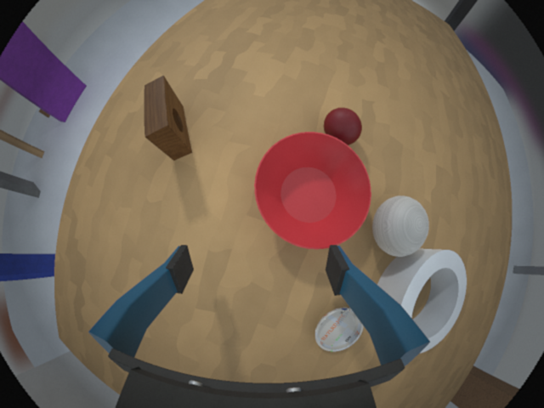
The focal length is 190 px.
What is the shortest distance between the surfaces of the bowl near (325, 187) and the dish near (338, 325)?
roughly 7.0 centimeters

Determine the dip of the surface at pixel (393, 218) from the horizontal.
roughly 52 deg

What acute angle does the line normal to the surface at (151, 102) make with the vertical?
roughly 0 deg

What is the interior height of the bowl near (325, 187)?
roughly 3.1 centimeters

